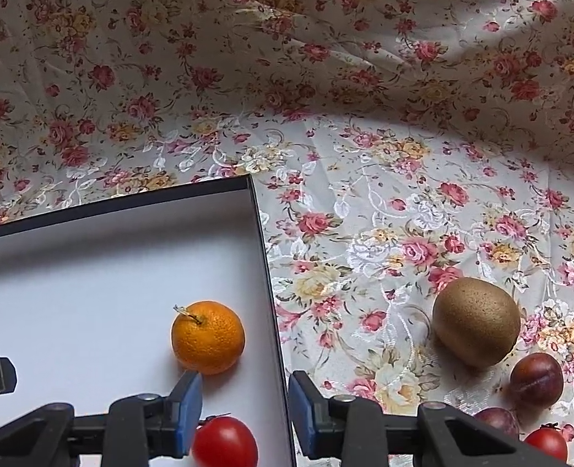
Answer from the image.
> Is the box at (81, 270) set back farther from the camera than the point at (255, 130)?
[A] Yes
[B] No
[B] No
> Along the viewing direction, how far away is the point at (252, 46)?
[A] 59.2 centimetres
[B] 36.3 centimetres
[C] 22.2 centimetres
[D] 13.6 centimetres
[B] 36.3 centimetres
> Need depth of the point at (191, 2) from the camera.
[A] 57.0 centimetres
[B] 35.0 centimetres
[B] 35.0 centimetres
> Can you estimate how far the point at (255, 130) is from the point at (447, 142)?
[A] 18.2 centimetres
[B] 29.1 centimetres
[A] 18.2 centimetres
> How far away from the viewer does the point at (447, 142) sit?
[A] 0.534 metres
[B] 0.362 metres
[B] 0.362 metres
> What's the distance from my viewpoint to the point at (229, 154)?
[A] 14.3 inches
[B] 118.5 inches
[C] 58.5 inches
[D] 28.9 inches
[A] 14.3 inches
